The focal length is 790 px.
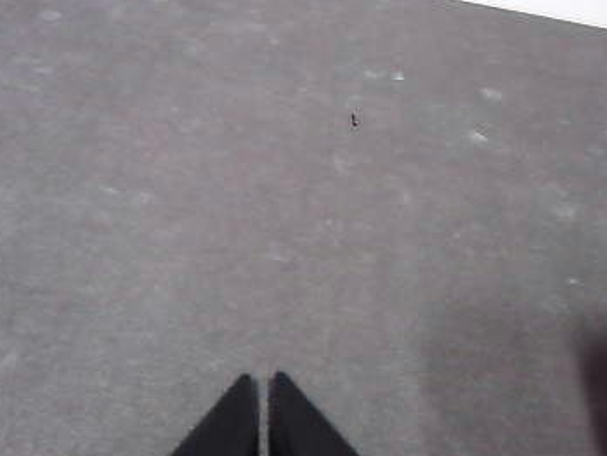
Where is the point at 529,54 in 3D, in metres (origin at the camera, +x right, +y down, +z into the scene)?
(0.183, -0.141, 0.642)

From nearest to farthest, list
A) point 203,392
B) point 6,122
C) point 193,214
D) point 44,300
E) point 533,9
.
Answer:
point 203,392 < point 44,300 < point 193,214 < point 6,122 < point 533,9

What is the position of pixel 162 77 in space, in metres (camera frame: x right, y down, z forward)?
(-0.088, -0.094, 0.484)

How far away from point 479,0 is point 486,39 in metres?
0.089

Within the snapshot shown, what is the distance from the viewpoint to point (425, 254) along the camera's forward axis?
383 mm

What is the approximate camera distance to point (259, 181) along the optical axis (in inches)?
16.02

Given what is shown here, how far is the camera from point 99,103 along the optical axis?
44.2 cm

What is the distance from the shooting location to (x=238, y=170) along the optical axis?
0.413m

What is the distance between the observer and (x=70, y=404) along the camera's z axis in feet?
0.879

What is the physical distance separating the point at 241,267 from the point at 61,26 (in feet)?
0.868

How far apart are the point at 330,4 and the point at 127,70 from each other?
0.238 m

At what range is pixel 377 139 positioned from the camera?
47.1 centimetres

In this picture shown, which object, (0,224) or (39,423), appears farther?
(0,224)

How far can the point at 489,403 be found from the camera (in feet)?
1.011

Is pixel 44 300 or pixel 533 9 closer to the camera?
pixel 44 300

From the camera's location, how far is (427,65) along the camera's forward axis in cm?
58.2

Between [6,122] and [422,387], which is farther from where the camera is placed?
[6,122]

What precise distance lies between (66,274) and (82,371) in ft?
0.178

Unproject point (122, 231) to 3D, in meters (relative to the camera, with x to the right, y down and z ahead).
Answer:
(-0.081, 0.002, 0.351)

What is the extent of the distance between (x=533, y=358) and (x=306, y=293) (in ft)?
0.321

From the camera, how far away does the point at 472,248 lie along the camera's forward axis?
0.393m

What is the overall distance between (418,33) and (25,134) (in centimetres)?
35.1

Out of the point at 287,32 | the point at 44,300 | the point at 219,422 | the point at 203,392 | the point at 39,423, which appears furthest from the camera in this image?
the point at 287,32
